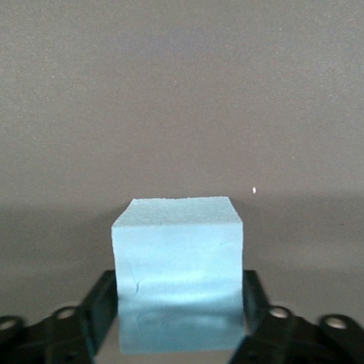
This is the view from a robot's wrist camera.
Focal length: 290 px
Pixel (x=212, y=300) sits 13 cm from the camera.
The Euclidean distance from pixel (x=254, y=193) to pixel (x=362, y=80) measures 10 cm.
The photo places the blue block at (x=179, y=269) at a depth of 13 cm.
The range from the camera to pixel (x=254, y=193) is 19 cm.
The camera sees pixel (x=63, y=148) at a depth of 18 cm.
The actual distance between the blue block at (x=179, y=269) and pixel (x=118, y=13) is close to 15 cm.
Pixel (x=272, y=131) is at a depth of 18 cm.
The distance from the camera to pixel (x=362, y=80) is 18 cm.
